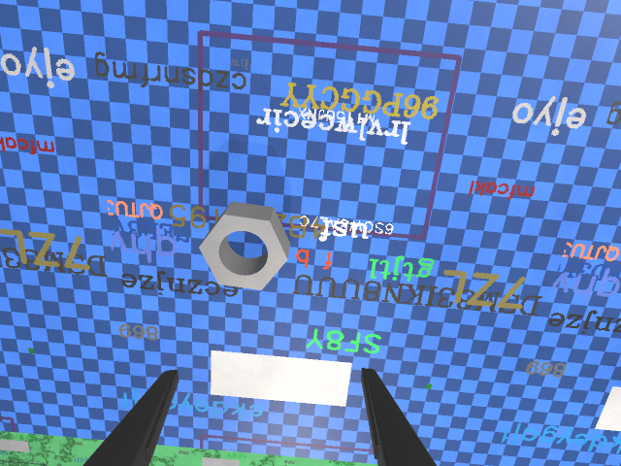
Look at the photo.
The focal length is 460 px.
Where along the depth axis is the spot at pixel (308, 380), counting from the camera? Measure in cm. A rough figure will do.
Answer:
Roughly 28 cm
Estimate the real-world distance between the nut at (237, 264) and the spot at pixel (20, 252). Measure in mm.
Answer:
Roughly 123 mm
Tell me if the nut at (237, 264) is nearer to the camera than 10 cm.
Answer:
No
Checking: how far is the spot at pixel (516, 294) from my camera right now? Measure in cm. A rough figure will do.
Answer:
Roughly 26 cm
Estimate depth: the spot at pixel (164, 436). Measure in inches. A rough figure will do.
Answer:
Roughly 12 in
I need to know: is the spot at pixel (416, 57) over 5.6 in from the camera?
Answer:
Yes
